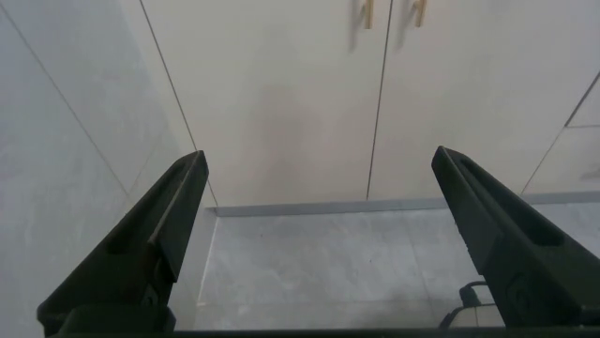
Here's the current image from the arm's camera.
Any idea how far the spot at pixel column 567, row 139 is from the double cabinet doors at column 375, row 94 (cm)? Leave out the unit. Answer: 47
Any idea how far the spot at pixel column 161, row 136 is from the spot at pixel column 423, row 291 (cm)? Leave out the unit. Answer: 66
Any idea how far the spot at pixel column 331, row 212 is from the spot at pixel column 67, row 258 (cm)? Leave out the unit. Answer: 63
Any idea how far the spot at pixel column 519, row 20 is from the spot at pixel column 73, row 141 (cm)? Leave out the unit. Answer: 68
